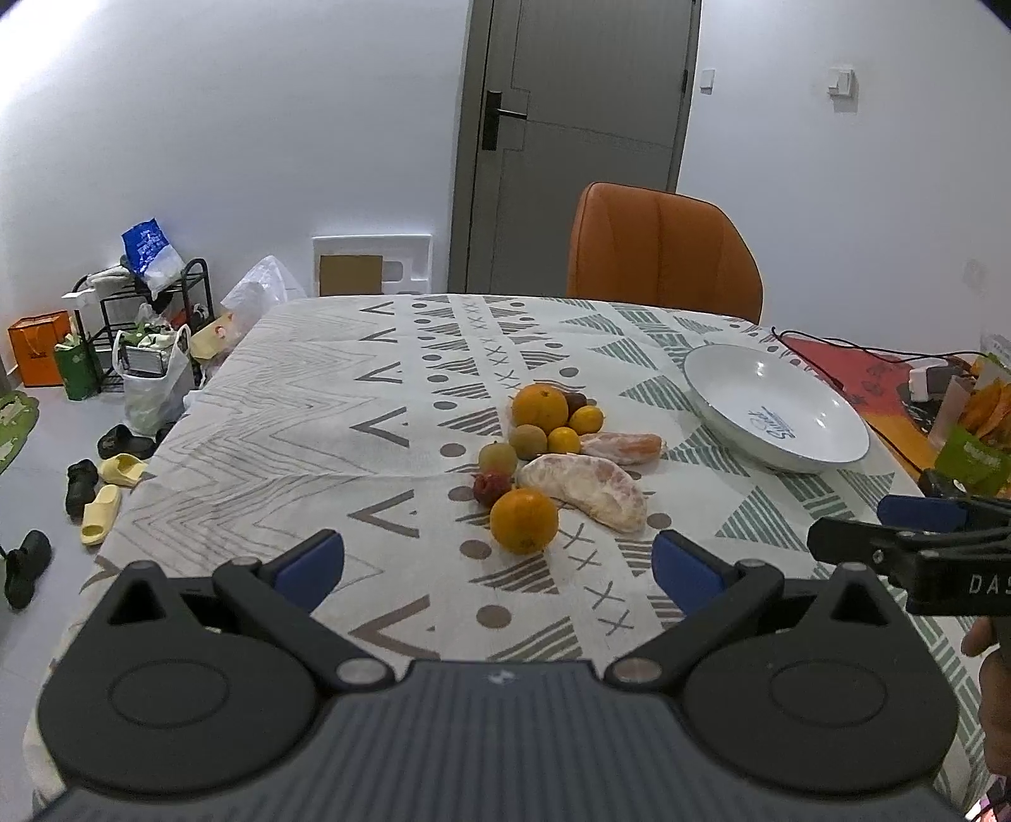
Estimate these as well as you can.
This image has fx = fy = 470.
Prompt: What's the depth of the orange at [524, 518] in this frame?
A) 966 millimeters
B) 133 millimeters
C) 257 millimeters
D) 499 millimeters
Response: C) 257 millimeters

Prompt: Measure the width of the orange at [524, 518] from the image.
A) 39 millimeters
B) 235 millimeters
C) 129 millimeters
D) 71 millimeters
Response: A) 39 millimeters

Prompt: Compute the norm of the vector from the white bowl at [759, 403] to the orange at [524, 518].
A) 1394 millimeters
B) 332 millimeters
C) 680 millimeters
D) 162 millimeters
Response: B) 332 millimeters

